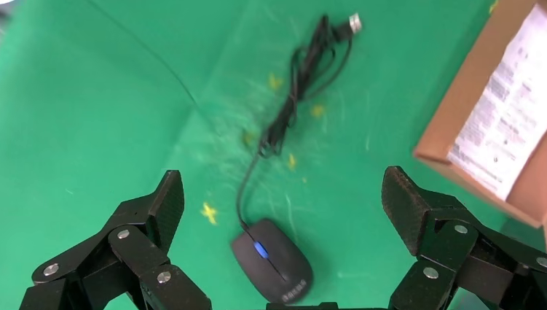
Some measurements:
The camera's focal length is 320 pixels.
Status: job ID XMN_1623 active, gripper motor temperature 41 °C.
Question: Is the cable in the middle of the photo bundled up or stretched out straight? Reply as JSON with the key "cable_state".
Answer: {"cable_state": "bundled up"}

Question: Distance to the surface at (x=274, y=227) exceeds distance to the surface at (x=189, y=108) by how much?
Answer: approximately 4.7 cm

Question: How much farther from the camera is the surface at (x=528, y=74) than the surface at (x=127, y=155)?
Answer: approximately 11.8 cm

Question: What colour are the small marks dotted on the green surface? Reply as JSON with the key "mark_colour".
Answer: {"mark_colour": "yellow"}

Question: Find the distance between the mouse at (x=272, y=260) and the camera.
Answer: approximately 31.3 cm

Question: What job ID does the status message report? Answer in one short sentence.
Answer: The reported job ID is XMN_1623.

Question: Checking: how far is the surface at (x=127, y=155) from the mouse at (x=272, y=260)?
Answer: approximately 16.8 cm

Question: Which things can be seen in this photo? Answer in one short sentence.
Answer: A black computer mouse with a USB cable, a cardboard box with a white label, a green surface and a black two-fingered gripper are in view.

